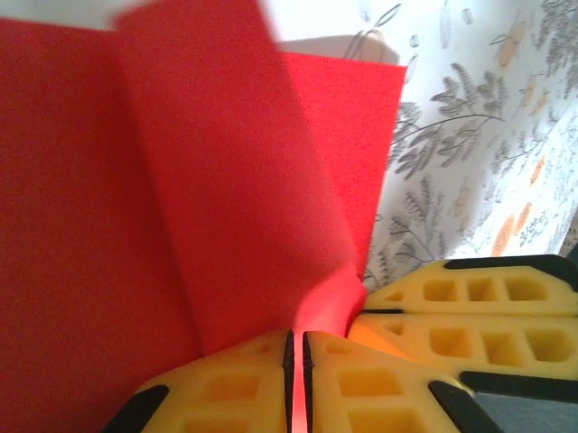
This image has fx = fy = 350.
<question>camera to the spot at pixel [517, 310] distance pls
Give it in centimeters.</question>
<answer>I'd estimate 10.0 cm.</answer>
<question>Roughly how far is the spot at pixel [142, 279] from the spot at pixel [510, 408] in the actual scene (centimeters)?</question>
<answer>Looks like 8.8 cm.</answer>
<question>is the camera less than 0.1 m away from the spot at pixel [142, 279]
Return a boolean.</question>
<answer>true</answer>
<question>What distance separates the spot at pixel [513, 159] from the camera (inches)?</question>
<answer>Depth: 7.6 in.</answer>
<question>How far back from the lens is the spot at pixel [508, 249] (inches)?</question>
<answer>10.3 in.</answer>
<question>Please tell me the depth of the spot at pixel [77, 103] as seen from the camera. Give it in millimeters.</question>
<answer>Roughly 46 mm.</answer>
